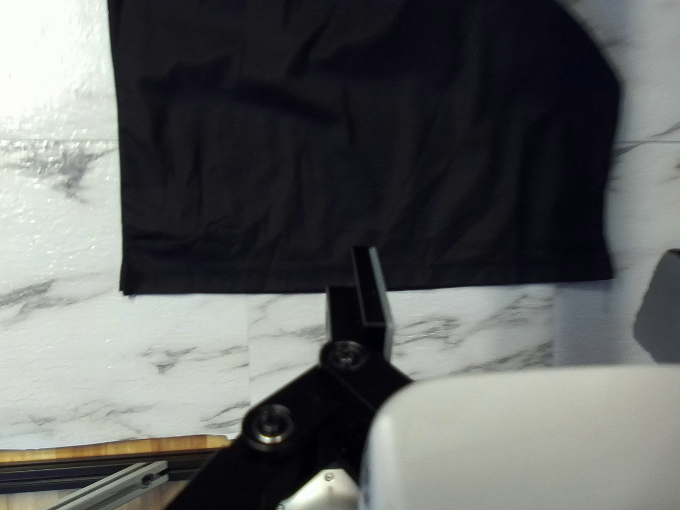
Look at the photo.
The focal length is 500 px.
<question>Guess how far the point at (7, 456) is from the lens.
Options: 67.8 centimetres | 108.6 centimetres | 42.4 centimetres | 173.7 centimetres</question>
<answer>42.4 centimetres</answer>
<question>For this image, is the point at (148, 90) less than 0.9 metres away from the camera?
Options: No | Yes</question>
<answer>Yes</answer>
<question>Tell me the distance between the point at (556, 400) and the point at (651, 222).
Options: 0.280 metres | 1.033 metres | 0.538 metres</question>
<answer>0.538 metres</answer>
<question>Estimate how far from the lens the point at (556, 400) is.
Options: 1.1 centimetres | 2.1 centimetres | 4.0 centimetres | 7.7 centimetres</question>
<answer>7.7 centimetres</answer>
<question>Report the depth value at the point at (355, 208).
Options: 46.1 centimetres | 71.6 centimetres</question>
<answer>46.1 centimetres</answer>
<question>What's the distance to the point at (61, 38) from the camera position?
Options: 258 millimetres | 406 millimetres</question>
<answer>406 millimetres</answer>
